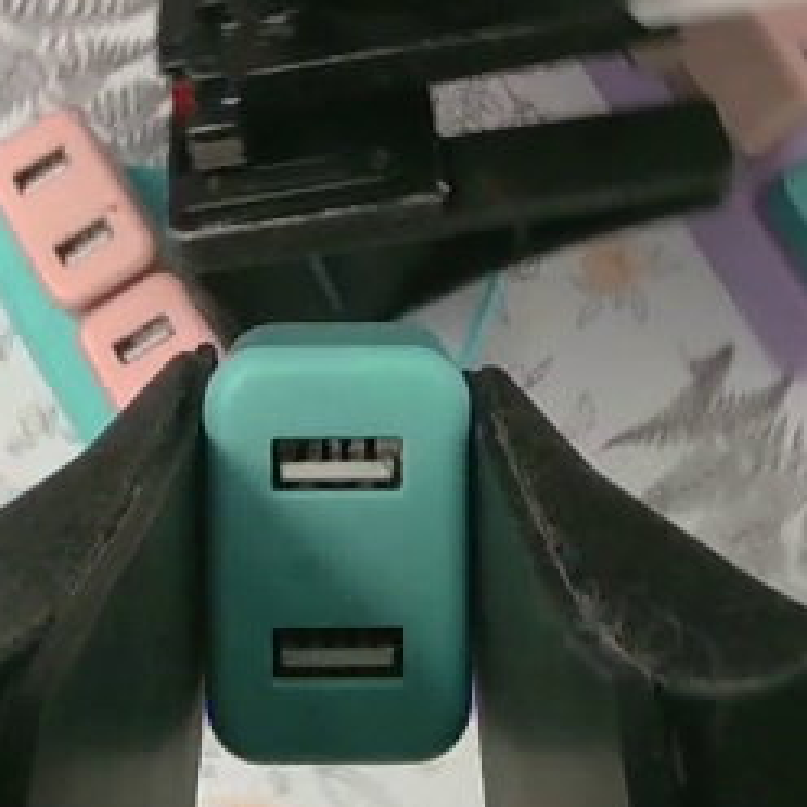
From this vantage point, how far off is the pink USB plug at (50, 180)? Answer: 26.7 cm
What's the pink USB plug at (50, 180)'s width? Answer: 2.5 cm
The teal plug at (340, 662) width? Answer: 2.4 cm
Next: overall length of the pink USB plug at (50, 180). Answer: 4.0 cm
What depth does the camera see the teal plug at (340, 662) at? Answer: 12.0 cm
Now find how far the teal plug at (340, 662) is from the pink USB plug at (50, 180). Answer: 16.7 cm
